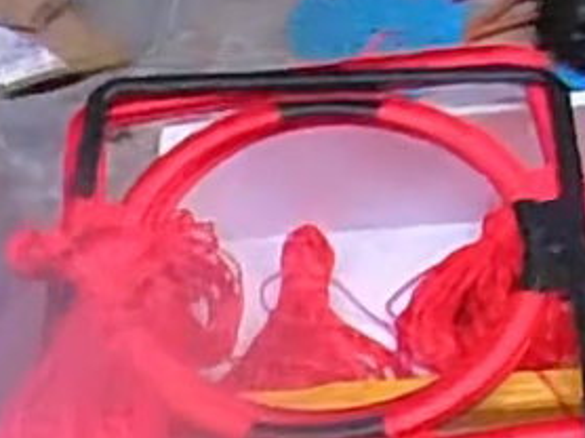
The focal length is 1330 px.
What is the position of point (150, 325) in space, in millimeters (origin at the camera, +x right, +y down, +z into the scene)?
(-84, 63, 795)

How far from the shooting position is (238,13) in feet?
4.011

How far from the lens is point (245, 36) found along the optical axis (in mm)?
1179

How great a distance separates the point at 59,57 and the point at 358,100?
303mm

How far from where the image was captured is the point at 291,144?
3.239ft

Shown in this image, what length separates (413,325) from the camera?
0.948 m

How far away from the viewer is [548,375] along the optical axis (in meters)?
0.787

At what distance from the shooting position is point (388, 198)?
101.3cm

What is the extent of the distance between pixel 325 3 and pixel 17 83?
29.8cm

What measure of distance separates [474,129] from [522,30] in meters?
0.321

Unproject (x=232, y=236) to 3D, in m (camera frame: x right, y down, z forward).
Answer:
(-0.045, 0.014, 1.025)

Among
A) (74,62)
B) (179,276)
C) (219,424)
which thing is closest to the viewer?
(219,424)

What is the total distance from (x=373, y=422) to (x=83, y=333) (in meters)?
0.173

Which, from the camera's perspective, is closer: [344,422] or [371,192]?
[344,422]

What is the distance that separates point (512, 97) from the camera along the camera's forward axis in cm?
92.0

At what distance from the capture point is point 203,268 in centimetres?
86.2

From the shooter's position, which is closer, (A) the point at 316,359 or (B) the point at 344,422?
(B) the point at 344,422

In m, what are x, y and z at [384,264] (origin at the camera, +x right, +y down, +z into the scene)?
(0.071, 0.035, 1.033)

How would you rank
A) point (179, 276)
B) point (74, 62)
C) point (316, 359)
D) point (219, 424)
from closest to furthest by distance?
point (219, 424)
point (179, 276)
point (316, 359)
point (74, 62)

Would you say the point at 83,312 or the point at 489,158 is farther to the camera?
the point at 489,158

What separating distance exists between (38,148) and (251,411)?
1.212 feet

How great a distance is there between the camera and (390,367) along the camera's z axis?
93.6 cm

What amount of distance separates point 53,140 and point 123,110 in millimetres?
124
